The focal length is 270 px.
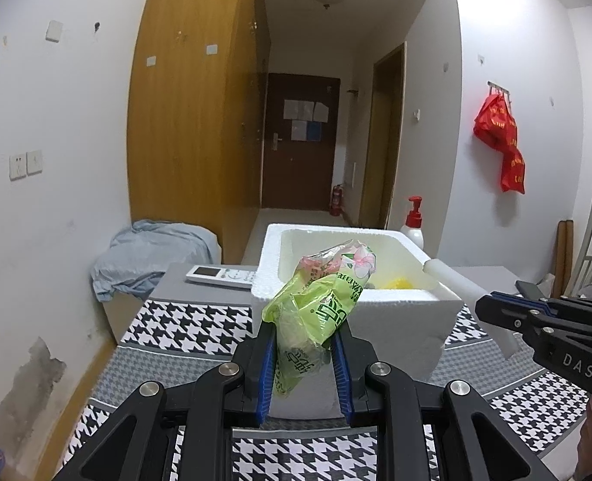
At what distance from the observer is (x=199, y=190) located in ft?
4.471

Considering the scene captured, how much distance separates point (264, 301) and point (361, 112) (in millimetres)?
3349

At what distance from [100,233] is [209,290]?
1024 millimetres

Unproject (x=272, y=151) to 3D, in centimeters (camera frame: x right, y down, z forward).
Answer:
(-34.2, -131.0, 374.1)

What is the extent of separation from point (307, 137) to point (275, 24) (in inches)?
68.78

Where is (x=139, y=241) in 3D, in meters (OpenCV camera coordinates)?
(-0.822, 0.000, 1.219)

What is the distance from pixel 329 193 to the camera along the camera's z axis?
13.095ft

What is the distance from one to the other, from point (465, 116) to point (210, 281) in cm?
151.6

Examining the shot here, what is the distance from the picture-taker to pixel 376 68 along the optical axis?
233.7 cm

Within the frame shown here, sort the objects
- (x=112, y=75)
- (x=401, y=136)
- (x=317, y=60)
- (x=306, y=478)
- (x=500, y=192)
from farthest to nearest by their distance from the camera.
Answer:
(x=317, y=60) > (x=401, y=136) > (x=500, y=192) > (x=112, y=75) > (x=306, y=478)

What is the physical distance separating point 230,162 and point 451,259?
1.506 metres

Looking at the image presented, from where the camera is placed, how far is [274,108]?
3.513 metres

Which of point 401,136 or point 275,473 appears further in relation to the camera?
point 401,136

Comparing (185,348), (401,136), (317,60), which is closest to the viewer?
(185,348)

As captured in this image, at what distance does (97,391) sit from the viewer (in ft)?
0.722

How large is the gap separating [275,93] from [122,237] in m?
3.118

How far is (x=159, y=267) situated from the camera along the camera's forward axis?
1.021m

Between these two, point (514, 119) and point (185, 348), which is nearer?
point (185, 348)

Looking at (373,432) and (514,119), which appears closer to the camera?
(373,432)

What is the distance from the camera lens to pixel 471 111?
3.739 feet

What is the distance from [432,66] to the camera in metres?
1.347

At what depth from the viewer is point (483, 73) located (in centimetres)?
104.2

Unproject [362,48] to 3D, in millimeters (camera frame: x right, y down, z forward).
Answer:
(855, -2546, 2765)
